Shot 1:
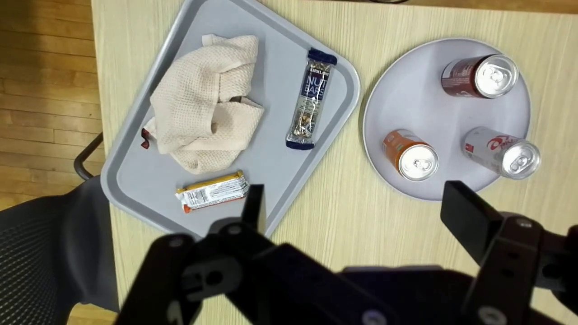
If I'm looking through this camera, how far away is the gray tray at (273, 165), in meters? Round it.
Roughly 0.56 meters.
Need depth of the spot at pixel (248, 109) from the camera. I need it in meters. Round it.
Roughly 0.51 meters.
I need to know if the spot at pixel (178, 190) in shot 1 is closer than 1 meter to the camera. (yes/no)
Yes.
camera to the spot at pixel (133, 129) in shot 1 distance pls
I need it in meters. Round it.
Roughly 0.55 meters.
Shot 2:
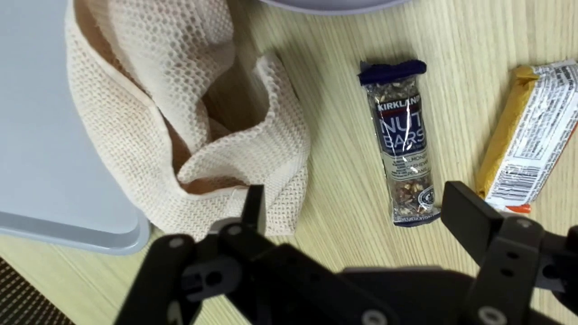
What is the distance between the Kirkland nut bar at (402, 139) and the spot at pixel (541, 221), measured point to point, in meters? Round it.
Roughly 0.16 meters.
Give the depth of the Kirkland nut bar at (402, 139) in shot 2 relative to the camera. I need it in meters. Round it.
Roughly 0.25 meters.
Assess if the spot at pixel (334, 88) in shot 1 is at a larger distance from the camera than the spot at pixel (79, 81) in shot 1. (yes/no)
No.
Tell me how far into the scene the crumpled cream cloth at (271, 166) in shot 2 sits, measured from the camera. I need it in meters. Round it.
Roughly 0.28 meters.
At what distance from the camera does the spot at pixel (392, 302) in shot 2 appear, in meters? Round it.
Roughly 0.08 meters.
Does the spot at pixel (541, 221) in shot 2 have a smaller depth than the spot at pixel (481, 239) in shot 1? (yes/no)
No.
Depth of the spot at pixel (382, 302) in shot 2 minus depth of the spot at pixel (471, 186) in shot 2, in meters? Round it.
Roughly -0.21 meters.
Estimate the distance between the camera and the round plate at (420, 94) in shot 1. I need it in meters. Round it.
Roughly 0.53 meters.
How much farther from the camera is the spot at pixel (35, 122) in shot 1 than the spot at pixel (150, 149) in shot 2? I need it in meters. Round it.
1.04 meters.
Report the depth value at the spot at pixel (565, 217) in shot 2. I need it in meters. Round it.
Roughly 0.28 meters.
